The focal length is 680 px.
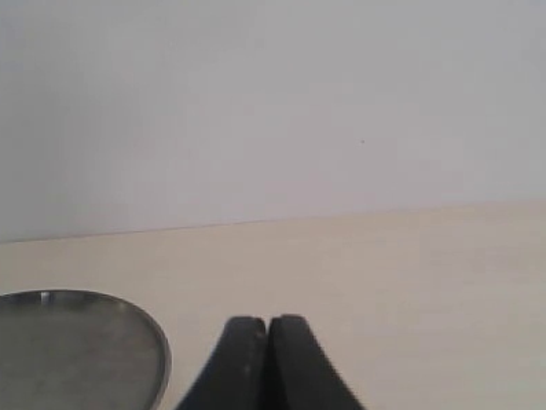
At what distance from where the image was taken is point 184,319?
55.0 centimetres

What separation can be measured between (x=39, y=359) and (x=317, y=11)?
37.0cm

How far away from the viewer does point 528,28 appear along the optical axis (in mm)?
610

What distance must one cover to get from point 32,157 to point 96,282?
0.493 feet

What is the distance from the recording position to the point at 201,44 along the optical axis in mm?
615

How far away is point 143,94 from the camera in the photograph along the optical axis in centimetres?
63.8

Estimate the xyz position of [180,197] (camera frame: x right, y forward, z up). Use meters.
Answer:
(-0.094, 0.692, 0.008)

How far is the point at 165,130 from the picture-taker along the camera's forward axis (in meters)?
0.656

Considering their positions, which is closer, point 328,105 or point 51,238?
point 328,105

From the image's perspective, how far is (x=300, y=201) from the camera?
0.695 meters

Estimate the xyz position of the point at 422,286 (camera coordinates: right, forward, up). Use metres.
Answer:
(0.124, 0.565, -0.067)

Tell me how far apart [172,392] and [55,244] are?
11.63 inches

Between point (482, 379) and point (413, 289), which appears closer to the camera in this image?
point (482, 379)

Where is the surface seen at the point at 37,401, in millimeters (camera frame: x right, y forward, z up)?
(-161, 471, -134)

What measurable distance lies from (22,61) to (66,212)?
0.531 ft

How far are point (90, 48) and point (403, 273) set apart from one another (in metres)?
0.346

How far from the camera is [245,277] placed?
60.7cm

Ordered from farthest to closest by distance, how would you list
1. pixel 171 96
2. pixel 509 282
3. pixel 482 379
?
1. pixel 171 96
2. pixel 509 282
3. pixel 482 379

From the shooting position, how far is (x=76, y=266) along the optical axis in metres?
0.655

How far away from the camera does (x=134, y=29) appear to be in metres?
0.608

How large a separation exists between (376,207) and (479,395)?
11.20 inches

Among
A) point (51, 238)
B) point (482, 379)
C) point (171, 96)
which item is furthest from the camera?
point (51, 238)

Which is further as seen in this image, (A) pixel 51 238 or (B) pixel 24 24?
(A) pixel 51 238
